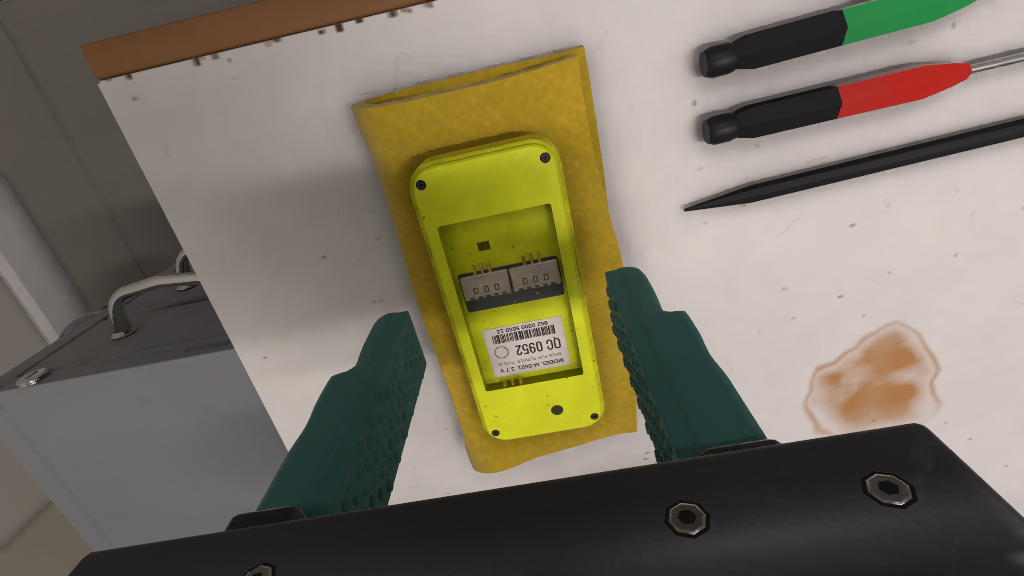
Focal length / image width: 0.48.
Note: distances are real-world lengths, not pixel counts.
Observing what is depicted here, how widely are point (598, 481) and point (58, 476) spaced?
1.826ft

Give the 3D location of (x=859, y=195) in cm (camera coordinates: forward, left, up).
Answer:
(18.1, -12.4, 3.3)

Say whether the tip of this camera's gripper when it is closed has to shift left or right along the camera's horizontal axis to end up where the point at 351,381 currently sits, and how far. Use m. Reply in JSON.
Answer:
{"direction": "left", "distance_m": 0.038}

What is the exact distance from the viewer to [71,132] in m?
0.910

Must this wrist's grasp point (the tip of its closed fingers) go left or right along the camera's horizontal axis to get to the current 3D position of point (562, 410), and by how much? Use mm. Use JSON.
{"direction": "right", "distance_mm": 19}

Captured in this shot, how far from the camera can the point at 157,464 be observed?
423mm

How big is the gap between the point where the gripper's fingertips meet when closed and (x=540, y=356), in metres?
0.040

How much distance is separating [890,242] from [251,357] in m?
0.254

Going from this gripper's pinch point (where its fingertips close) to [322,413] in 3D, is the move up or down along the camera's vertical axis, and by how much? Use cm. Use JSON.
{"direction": "down", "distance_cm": 1.8}

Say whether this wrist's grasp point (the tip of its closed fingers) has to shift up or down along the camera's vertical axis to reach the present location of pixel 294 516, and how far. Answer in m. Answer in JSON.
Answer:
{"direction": "down", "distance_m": 0.027}

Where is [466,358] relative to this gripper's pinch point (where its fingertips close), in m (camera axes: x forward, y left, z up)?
(0.031, 0.016, -0.016)

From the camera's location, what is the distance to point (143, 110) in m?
0.169

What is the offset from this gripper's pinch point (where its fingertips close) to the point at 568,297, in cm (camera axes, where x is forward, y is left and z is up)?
(2.5, -2.0, 0.6)

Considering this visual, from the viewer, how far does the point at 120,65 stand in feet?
0.536

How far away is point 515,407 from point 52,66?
3.652 feet

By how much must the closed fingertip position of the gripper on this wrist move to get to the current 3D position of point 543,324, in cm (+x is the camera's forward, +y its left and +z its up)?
(2.9, -1.1, -0.4)

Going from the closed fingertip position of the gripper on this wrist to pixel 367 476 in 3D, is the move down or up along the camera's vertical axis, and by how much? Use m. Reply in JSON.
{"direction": "down", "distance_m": 0.029}

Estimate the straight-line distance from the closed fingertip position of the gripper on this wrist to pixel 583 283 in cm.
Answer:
4.3

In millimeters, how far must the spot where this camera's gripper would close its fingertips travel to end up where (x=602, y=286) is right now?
47

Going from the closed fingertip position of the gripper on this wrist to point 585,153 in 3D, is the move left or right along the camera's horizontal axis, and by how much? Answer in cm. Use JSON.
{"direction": "right", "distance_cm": 2.4}
